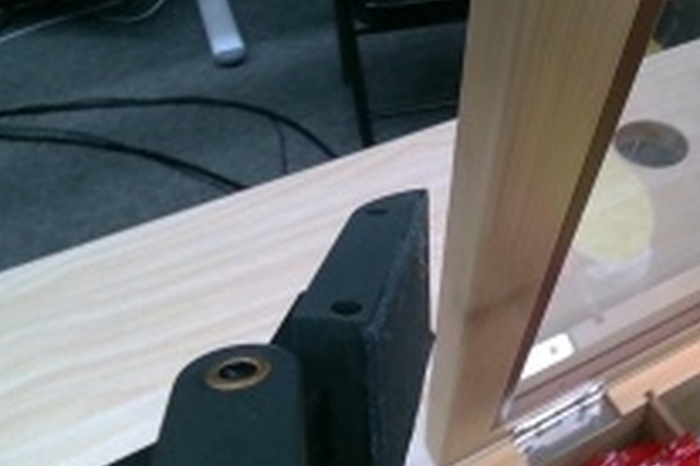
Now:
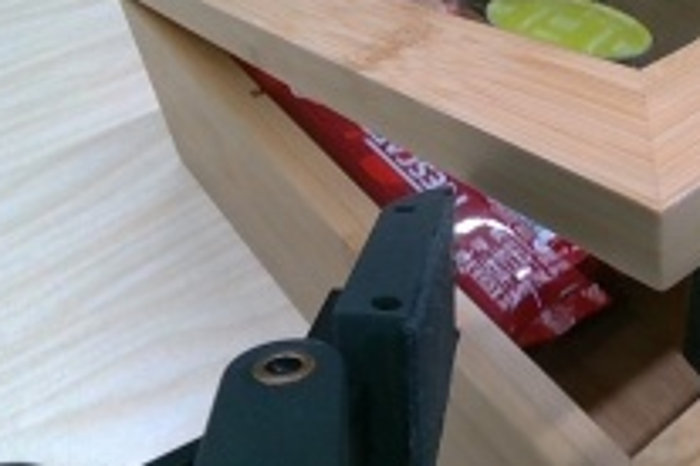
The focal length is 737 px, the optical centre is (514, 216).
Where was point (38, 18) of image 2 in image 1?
hidden
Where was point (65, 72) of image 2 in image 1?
hidden
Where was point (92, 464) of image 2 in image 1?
out of view
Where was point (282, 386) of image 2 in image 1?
on the gripper
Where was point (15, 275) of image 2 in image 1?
out of view
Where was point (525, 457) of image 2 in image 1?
out of view
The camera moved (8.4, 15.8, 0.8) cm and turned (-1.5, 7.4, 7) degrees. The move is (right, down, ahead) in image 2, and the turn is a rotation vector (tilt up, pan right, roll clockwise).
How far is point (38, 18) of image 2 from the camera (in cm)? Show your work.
Same point in image 1: hidden, so can't triangulate
Depth by eye ≈ 35.8 cm
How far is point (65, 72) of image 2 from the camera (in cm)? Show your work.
Same point in image 1: hidden, so can't triangulate
Depth by eye ≈ 32.8 cm
